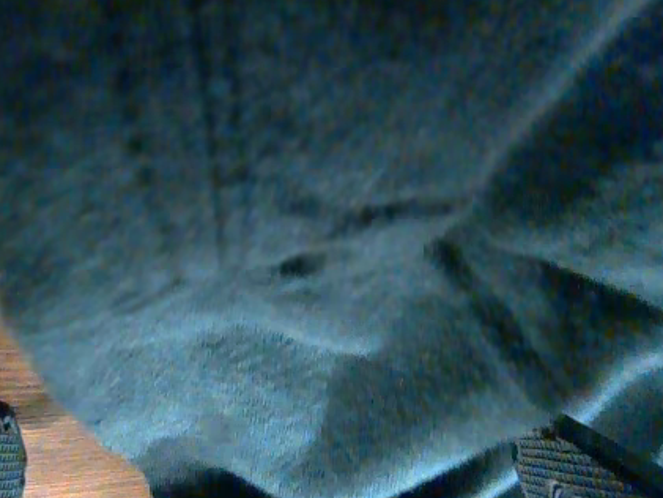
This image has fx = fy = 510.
Please report the up or down distance, in the wrist camera image, between the gripper's pointing line and the fabric seen at (370,194). A rough figure will do.
=> Up 5cm
Looking at this photo, what's the depth of the fabric seen at (370,194)? A rough figure will do.
=> About 8cm
Left of the end effector or right of it, where's the fabric seen at (370,194)?
=> Right
